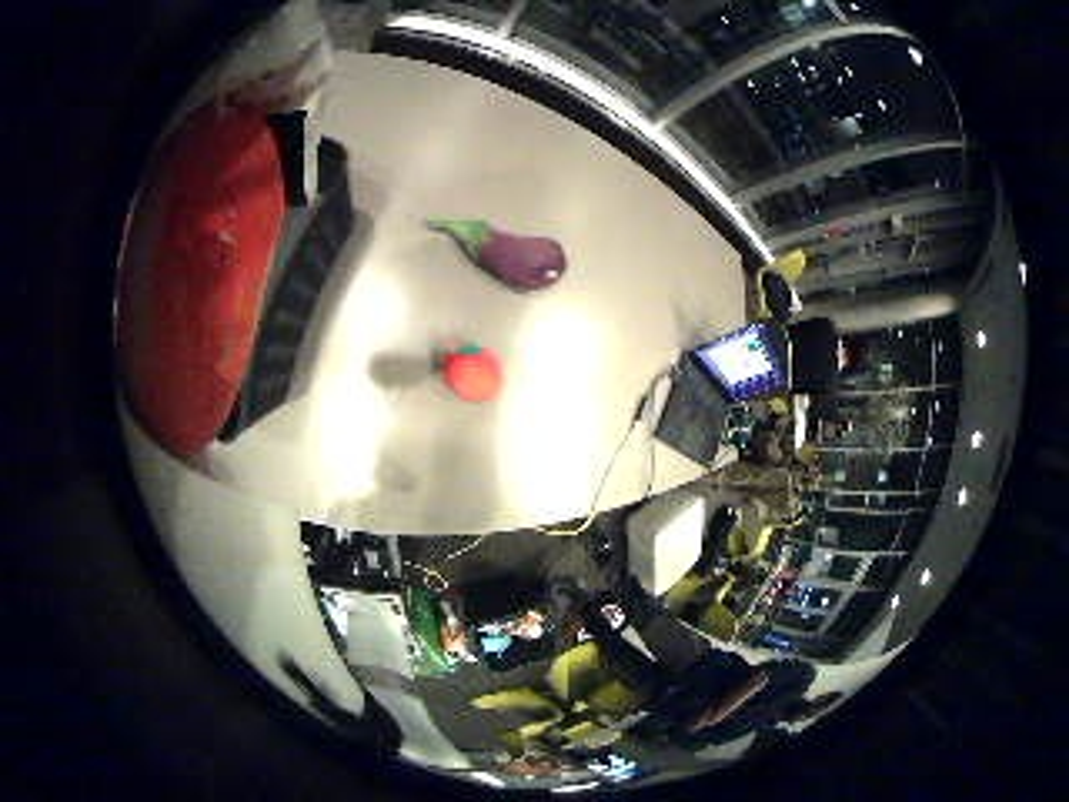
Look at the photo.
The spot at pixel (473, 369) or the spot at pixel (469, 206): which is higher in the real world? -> spot at pixel (473, 369)
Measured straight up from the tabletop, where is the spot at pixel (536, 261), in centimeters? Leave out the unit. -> 7.5
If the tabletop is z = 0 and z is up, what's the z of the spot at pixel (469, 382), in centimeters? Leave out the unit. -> 6.2
